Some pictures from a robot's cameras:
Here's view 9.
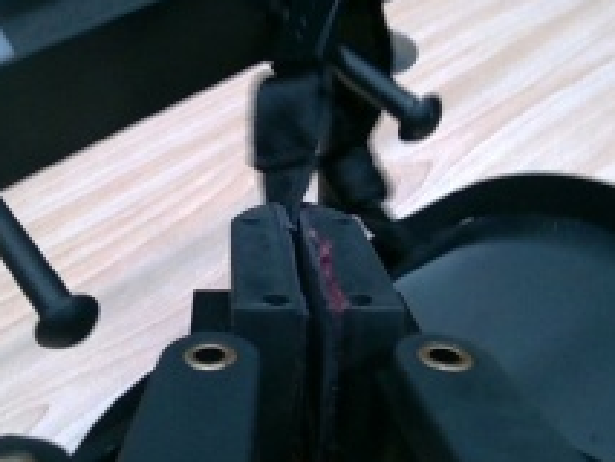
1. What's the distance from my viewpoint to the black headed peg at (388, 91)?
It's roughly 10.9 cm from the lens.
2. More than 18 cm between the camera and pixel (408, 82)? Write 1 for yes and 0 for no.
1
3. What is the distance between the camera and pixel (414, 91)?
38.2 cm or so.
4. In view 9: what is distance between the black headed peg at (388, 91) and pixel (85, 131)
Approximately 5.4 cm.
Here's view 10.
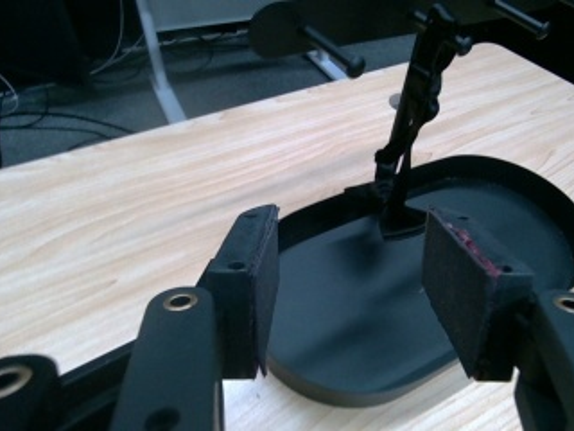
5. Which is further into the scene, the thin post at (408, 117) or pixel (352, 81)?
The more distant is pixel (352, 81).
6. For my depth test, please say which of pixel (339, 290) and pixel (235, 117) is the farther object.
Pixel (235, 117), I'd say.
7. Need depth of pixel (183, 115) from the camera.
Roughly 149.8 cm from the viewpoint.
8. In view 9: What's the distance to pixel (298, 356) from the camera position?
Roughly 8.1 cm from the viewpoint.
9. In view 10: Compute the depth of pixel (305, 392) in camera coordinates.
About 24.3 cm.
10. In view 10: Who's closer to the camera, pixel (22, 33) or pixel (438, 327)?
Pixel (438, 327) sits closer.
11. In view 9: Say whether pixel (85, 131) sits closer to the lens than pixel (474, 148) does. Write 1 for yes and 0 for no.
1
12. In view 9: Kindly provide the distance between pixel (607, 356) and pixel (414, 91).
~18.1 cm
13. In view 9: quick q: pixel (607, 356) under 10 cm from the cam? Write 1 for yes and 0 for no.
0
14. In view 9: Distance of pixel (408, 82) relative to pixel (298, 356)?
About 33.0 cm, straight-line.
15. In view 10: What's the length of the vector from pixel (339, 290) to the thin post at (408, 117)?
Around 13.8 cm.
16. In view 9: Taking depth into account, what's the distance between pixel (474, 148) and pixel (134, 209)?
The distance is about 18.8 cm.
